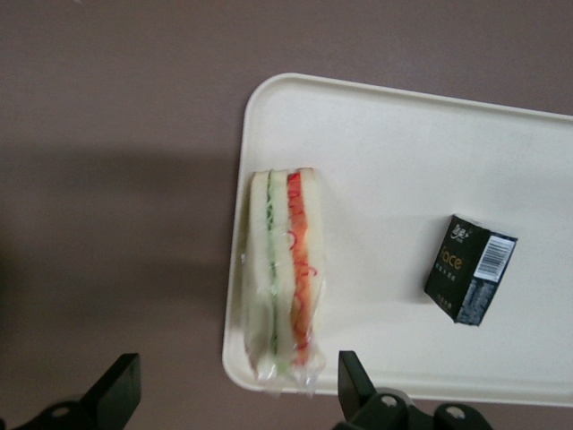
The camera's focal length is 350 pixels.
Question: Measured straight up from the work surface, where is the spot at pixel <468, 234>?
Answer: 4 centimetres.

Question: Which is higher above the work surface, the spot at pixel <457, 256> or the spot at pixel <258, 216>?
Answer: The spot at pixel <258, 216>.

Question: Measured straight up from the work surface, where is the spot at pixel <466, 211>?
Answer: 0 centimetres.

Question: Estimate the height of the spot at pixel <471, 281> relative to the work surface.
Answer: 6 centimetres.

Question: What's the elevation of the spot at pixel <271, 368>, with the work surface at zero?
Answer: 10 centimetres.

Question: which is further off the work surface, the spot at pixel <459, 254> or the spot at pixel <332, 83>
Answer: The spot at pixel <459, 254>.

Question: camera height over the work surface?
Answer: 28 centimetres.

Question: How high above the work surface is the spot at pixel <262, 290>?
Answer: 9 centimetres.

